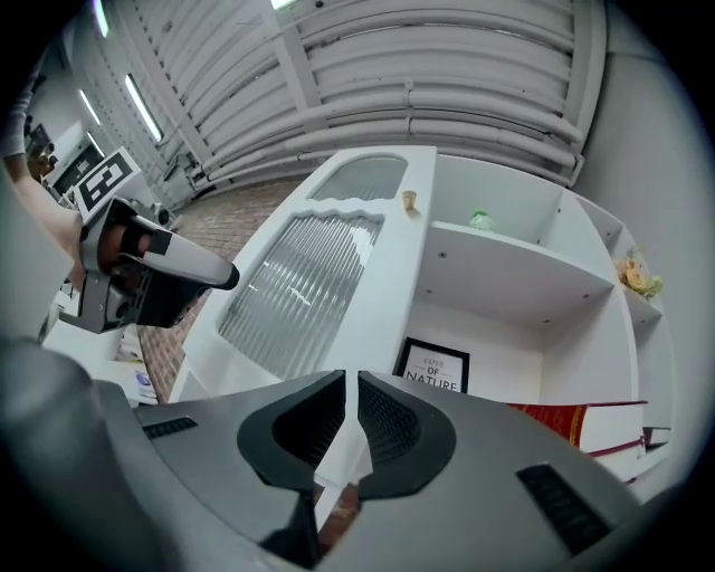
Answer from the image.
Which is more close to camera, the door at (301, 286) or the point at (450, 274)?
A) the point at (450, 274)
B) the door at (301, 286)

B) the door at (301, 286)

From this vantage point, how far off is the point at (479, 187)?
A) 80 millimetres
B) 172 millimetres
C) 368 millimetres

C) 368 millimetres

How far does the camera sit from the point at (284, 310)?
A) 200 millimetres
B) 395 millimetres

A) 200 millimetres

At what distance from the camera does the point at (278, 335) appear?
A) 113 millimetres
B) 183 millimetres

B) 183 millimetres

